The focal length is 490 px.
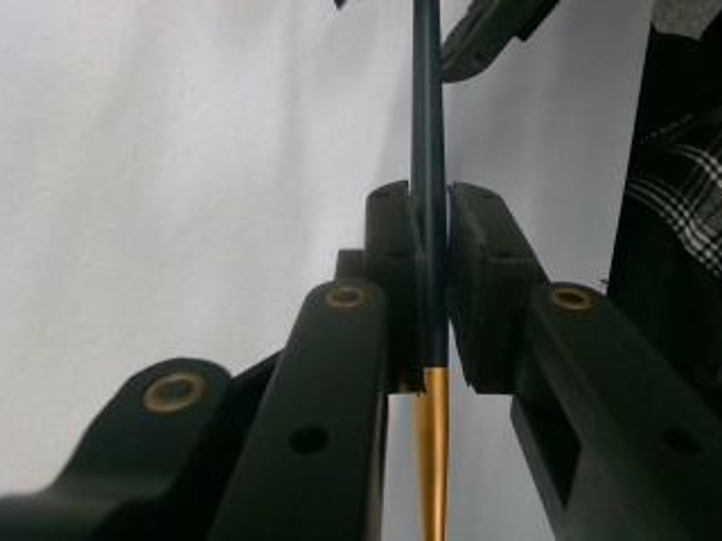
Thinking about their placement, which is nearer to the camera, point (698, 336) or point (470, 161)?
point (470, 161)

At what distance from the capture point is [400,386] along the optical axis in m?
0.09

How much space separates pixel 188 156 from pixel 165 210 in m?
0.02

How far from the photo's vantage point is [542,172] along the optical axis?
0.19m

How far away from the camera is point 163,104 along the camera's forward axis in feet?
0.59

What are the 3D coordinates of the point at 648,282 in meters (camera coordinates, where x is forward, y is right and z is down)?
(0.219, 0.135, 0.006)

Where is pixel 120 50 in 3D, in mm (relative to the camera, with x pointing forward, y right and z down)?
(183, -86, -79)

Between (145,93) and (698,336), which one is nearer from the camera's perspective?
(145,93)

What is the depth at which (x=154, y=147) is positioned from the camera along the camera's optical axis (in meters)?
0.18

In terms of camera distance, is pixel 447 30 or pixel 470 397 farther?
pixel 447 30

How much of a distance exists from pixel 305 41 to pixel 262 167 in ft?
0.18

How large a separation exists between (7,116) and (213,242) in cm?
8.2

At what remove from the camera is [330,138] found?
183mm

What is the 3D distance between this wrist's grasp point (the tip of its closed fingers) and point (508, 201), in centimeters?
9.0

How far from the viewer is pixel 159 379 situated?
0.218 feet

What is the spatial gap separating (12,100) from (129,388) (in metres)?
0.16

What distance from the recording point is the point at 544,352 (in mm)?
72

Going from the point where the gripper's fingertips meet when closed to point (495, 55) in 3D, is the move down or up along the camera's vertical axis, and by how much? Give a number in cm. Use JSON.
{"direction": "up", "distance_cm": 4.6}

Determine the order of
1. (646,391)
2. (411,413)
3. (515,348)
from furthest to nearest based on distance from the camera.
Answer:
1. (411,413)
2. (515,348)
3. (646,391)

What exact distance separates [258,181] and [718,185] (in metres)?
0.22

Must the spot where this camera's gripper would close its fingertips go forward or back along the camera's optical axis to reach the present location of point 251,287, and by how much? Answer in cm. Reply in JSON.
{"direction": "forward", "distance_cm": 6.4}

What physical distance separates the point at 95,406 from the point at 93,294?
36 millimetres

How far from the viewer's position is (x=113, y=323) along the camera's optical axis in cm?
16.7

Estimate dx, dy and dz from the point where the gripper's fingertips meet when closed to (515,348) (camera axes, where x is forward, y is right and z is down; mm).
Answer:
(-20, 14, 19)

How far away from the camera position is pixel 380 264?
0.09 m

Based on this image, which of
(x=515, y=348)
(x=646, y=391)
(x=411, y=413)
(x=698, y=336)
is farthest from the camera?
(x=698, y=336)

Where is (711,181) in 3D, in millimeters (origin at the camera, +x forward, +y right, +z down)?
(228, 174, -44)
